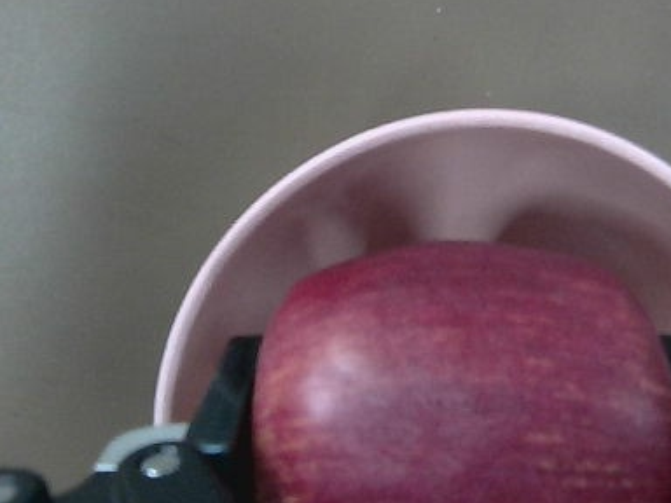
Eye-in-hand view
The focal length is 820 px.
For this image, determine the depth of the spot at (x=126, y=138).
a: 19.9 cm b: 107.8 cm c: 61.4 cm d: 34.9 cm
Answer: a
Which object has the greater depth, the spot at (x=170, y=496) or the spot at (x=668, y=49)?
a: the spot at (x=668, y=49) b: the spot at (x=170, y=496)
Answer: a
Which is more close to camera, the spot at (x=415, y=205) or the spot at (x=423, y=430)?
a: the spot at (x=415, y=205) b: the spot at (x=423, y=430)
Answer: b
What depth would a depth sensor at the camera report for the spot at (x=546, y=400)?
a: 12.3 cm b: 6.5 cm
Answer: a
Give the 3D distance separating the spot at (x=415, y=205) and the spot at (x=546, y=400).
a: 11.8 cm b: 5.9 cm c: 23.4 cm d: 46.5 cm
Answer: b
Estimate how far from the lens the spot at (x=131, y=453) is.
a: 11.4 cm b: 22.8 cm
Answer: a
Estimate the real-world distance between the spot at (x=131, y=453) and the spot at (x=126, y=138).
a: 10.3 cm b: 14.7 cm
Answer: a
